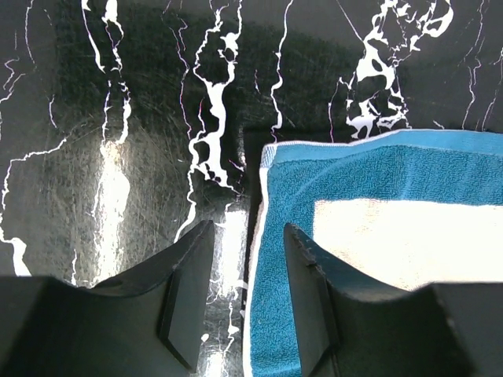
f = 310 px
> Q: how far are the fingertips from the towel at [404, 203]? (Unit: mm) Tell me briefly.
Around 131 millimeters, I'd say.
